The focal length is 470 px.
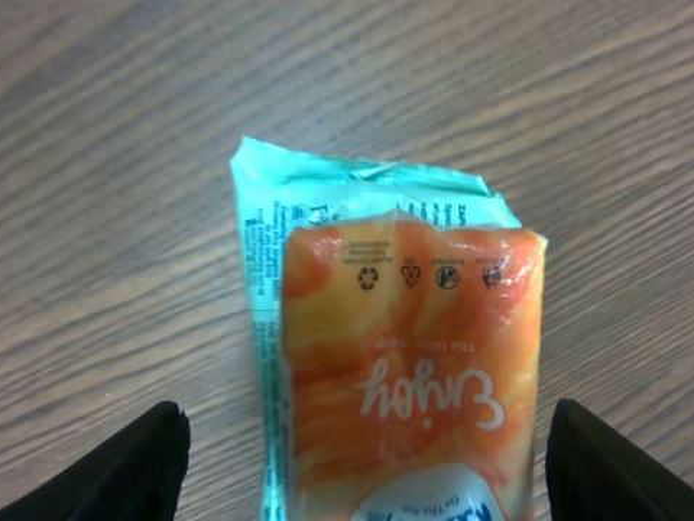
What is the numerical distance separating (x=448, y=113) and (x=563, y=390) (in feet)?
0.485

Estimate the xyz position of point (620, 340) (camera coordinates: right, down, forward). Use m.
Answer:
(0.138, 0.041, 0.231)

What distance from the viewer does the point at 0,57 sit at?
217 mm

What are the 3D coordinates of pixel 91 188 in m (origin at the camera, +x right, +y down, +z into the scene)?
(-0.117, -0.033, 0.219)

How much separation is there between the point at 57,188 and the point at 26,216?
0.018 metres

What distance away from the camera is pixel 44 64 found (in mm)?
218

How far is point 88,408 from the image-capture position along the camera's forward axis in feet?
0.720

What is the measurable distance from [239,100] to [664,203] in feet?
0.713

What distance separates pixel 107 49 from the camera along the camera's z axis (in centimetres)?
22.0

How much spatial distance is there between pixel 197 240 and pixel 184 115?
0.059m

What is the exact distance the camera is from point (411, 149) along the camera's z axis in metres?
0.226

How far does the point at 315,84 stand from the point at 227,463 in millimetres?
184

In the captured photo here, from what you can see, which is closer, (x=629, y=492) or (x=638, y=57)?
(x=629, y=492)

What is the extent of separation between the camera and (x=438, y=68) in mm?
227

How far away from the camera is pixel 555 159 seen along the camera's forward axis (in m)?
0.229

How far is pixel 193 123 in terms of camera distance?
0.222m

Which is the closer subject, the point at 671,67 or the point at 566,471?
the point at 566,471

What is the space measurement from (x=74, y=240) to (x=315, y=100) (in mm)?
129

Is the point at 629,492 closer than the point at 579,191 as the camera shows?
Yes

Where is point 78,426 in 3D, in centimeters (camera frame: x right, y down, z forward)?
(-12.4, 7.7, 21.9)

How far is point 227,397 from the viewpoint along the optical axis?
8.76 inches
